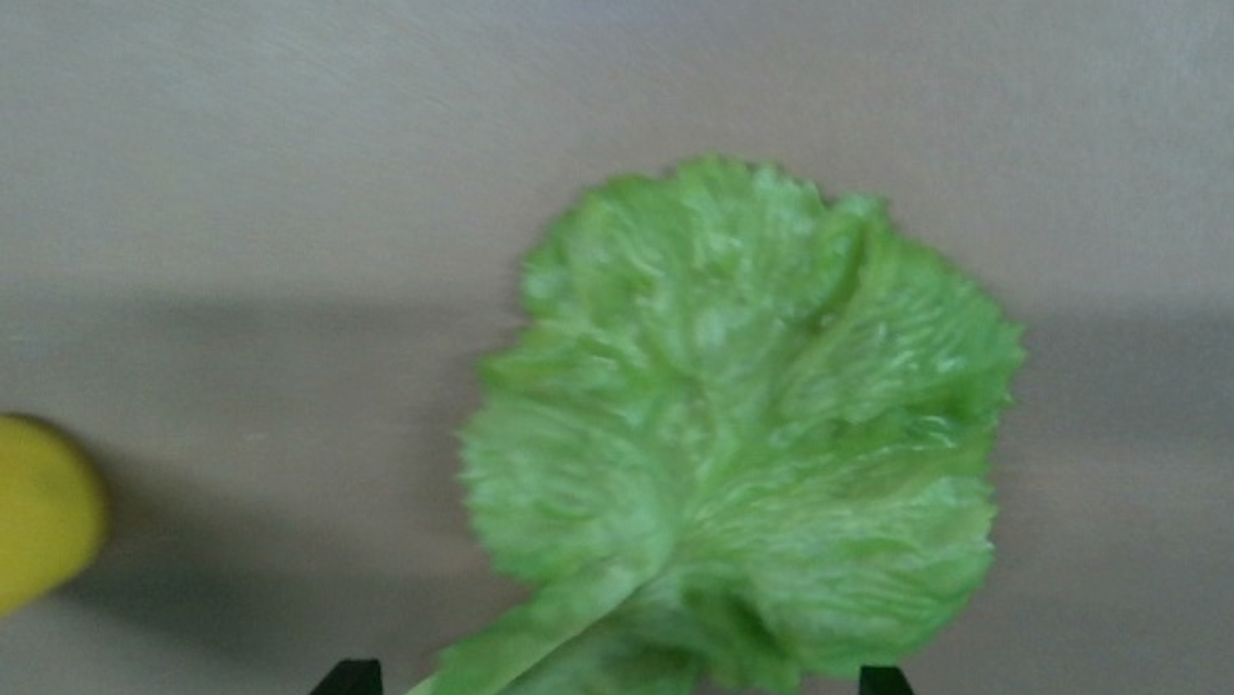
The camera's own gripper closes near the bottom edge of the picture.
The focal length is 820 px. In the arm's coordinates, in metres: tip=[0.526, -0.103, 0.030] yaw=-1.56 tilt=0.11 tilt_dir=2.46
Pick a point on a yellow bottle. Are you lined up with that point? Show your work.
Yellow bottle: at (53, 497)
Spot straight below the gripper: (641, 623)
Gap right in the picture ~ -0.139 m
Gap up in the picture ~ 0.029 m
Picture right, in the arm's axes = (cos(yaw), sin(yaw)) = (cos(-1.56), sin(-1.56)) = (0.011, -1.000)
Picture up, in the arm's axes = (-sin(yaw), cos(yaw)) = (1.000, 0.011)
Move = gap right * picture right + gap up * picture up = -0.139 * (0.011, -1.000) + 0.029 * (1.000, 0.011) = (0.027, 0.139) m
Goal = tip + move = (0.526, -0.103) + (0.027, 0.139) = (0.553, 0.036) m
Distance to move = sqrt(0.027**2 + 0.139**2) = 0.142 m
Lined up (within 0.02 m)? 0.142 >= 0.02, so no
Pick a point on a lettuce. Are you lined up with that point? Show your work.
Lettuce: at (730, 436)
Spot straight below the gripper: (641, 623)
Gap right in the picture ~ 0.020 m
Gap up in the picture ~ 0.045 m
Picture right, in the arm's axes = (cos(yaw), sin(yaw)) = (cos(-1.56), sin(-1.56)) = (0.011, -1.000)
Picture up, in the arm's axes = (-sin(yaw), cos(yaw)) = (1.000, 0.011)
Move = gap right * picture right + gap up * picture up = 0.020 * (0.011, -1.000) + 0.045 * (1.000, 0.011) = (0.045, -0.020) m
Goal = tip + move = (0.526, -0.103) + (0.045, -0.020) = (0.571, -0.123) m
Distance to move = sqrt(0.045**2 + (-0.020)**2) = 0.049 m
Lined up (within 0.02 m)? 0.049 >= 0.02, so no
